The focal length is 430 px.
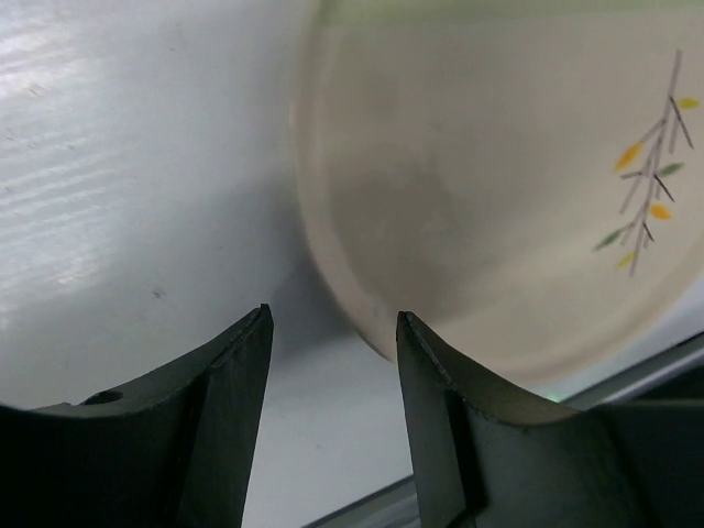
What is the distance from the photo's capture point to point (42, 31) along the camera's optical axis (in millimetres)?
110

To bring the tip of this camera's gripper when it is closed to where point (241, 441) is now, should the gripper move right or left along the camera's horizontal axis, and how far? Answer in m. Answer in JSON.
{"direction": "left", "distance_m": 0.022}

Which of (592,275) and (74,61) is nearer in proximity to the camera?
(74,61)

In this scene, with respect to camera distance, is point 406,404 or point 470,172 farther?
point 470,172

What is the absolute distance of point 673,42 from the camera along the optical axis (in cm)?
15.7

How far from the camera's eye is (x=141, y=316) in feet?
0.476

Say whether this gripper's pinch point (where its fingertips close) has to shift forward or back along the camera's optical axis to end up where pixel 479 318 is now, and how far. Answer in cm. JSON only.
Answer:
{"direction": "forward", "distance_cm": 3.2}

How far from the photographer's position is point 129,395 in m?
0.076

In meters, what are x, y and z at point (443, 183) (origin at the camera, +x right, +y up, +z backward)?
(0.033, 0.030, -0.154)

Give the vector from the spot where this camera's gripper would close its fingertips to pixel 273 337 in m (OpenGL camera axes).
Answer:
(-0.023, -0.009, -0.013)

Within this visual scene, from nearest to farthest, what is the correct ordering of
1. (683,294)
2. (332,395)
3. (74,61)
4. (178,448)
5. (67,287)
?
(178,448)
(74,61)
(67,287)
(332,395)
(683,294)

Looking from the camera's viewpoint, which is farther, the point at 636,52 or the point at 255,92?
the point at 636,52

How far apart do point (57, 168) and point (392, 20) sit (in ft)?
0.352

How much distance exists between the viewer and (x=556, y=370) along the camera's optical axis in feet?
0.669

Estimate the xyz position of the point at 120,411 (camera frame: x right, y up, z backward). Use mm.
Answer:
(-34, -21, -62)

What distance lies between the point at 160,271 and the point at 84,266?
2.2 centimetres

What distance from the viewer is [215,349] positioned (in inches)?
4.12

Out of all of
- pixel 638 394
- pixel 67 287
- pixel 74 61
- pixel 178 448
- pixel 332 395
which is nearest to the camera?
pixel 178 448

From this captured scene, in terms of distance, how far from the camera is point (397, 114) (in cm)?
14.0

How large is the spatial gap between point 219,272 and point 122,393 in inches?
2.85

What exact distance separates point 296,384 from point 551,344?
11.9 centimetres

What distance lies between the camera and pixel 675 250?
7.84 inches

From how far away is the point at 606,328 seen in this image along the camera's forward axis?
20.6 centimetres

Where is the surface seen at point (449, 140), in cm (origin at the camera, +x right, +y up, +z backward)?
(3.4, 4.4, -14.8)

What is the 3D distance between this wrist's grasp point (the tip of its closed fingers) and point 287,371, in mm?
37

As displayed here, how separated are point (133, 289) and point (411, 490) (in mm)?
165

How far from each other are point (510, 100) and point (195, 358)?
0.430 ft
